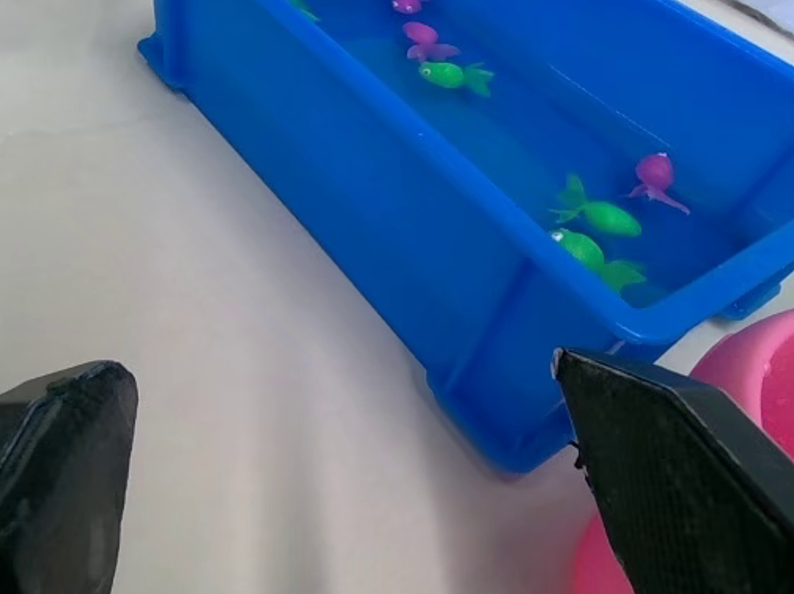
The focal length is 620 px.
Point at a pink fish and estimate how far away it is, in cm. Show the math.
Pixel: (654, 172)
Endpoints: (659, 200), (671, 161)
Span in the image = sqrt((671 - 659)^2 + (200 - 161)^2) = 41 px
Actual span: about 2.1 cm
Distance from the camera = focal length * actual span / span in the image = 620 * 2.1 / 41 = 31.8 cm
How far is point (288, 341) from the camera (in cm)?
23.5
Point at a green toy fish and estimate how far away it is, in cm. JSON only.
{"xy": [445, 74], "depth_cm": 33.7}
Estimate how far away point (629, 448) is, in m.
0.078
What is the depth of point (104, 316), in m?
0.230
